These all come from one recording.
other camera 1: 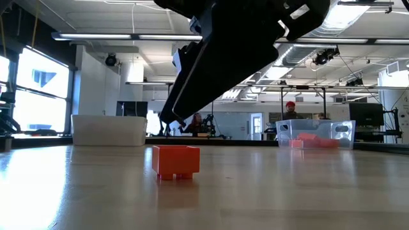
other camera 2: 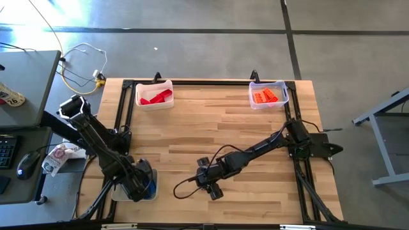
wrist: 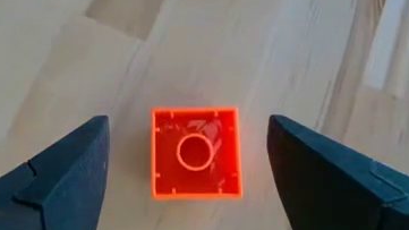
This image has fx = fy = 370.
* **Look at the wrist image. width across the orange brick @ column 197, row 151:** 3.1 cm
